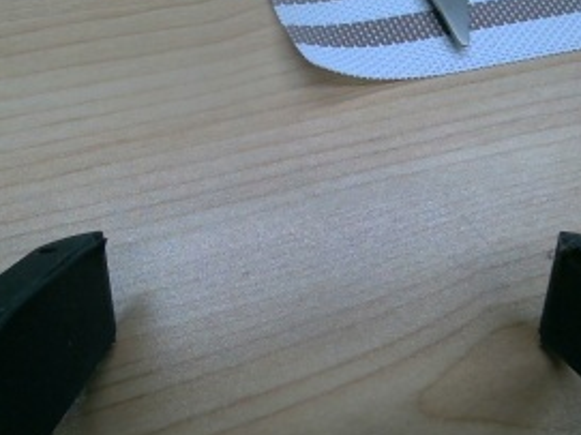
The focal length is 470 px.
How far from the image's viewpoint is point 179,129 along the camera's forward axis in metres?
0.12

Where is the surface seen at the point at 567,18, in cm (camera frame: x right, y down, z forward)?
(8.4, -6.1, 14.4)

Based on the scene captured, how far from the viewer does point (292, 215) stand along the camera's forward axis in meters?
0.11

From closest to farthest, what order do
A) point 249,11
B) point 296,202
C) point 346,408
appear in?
point 346,408 < point 296,202 < point 249,11

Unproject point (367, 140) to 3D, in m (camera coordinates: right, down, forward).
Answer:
(0.020, -0.020, 0.122)

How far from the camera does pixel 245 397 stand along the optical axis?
3.64 inches

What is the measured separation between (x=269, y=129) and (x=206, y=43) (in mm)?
36

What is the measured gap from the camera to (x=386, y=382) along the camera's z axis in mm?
94

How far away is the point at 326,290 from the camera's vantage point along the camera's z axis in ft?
0.34

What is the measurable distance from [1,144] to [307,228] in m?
0.08

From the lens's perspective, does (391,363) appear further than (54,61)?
No

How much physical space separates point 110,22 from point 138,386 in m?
0.11

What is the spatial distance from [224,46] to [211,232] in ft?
0.20

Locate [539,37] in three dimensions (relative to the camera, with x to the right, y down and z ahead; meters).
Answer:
(0.074, -0.054, 0.140)

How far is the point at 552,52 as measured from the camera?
13.7 cm

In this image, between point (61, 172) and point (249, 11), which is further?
point (249, 11)

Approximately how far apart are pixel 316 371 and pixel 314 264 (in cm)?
2.4

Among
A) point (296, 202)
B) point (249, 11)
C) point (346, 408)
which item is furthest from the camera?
point (249, 11)

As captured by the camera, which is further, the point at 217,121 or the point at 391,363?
the point at 217,121

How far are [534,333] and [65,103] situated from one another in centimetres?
12.9

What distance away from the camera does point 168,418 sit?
90 mm

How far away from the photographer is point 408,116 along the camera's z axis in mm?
126

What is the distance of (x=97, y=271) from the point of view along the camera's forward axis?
80 millimetres
